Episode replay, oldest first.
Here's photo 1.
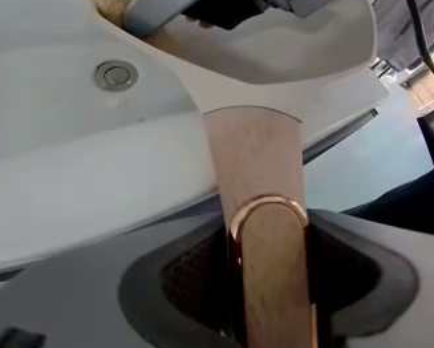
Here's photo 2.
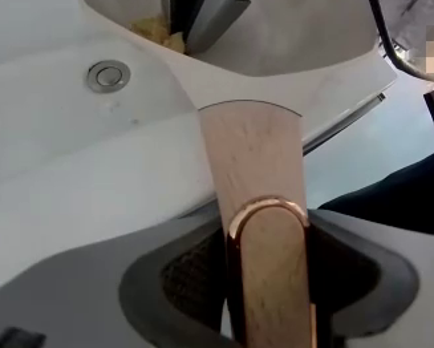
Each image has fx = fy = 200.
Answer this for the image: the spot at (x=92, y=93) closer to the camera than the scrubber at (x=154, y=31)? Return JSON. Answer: {"result": false}
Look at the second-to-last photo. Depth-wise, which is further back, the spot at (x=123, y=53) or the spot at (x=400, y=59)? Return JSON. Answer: {"result": "spot at (x=400, y=59)"}
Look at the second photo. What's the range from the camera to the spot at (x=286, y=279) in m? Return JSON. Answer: {"result_m": 0.096}
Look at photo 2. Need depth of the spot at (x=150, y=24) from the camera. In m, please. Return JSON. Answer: {"result_m": 0.145}
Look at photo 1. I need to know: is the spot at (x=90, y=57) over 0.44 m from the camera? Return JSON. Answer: {"result": false}
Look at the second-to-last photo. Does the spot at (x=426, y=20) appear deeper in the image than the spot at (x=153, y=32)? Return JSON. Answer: {"result": true}
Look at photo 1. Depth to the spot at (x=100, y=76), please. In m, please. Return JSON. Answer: {"result_m": 0.255}
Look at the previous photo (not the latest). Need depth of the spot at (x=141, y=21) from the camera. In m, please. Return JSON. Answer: {"result_m": 0.106}
